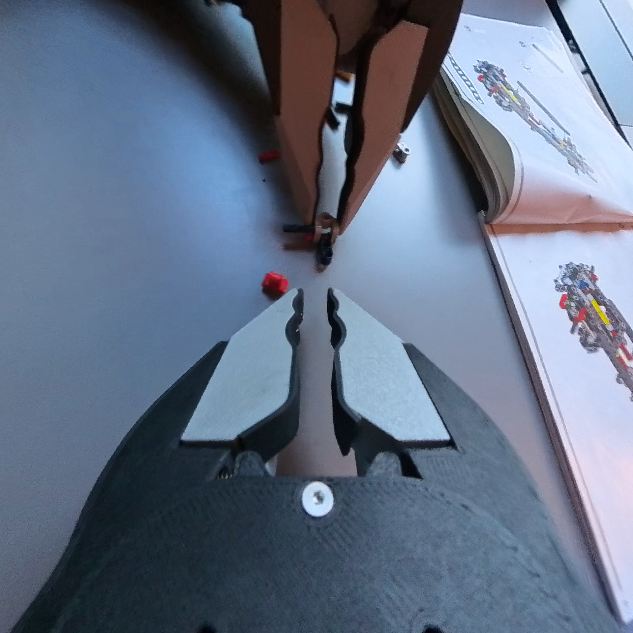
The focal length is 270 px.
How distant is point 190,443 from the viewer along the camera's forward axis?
6.3cm

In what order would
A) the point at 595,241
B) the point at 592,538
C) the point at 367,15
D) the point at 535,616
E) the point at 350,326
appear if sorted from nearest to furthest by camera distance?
1. the point at 535,616
2. the point at 350,326
3. the point at 367,15
4. the point at 592,538
5. the point at 595,241

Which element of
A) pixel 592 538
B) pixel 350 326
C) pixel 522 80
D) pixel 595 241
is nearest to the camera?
pixel 350 326

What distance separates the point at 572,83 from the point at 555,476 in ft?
1.305

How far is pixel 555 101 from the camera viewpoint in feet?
0.893

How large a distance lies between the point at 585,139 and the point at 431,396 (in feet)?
1.143

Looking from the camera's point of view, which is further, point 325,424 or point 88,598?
point 325,424

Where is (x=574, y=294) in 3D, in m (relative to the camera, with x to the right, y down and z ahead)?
(0.206, -0.017, 0.212)

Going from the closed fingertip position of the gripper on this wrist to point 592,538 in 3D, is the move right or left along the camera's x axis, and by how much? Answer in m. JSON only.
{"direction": "right", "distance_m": 0.170}

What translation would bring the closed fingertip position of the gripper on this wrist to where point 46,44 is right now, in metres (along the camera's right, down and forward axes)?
(-0.183, -0.171, 0.028)

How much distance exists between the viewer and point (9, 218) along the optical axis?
148 millimetres

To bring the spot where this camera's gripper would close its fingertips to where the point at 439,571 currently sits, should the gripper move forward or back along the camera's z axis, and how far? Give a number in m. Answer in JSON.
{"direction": "back", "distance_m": 0.111}

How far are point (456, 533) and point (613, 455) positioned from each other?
9.06 inches

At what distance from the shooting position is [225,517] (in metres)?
0.047

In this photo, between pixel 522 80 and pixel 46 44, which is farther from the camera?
pixel 522 80

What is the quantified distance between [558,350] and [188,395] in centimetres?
24.4

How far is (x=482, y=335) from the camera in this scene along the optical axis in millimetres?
190

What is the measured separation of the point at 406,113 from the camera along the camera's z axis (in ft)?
0.454

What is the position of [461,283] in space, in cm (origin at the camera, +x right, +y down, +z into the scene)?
(10.9, -2.5, 19.9)

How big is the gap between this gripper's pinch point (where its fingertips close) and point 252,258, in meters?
0.051

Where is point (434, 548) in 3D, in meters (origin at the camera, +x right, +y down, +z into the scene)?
(0.019, 0.038, 0.044)

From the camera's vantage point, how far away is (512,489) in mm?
55

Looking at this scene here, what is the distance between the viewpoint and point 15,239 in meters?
0.146

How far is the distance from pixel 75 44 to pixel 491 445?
32.9 centimetres

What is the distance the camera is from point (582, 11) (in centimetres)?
35.9

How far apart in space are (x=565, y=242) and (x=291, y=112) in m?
0.247

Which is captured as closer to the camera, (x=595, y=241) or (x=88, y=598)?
(x=88, y=598)
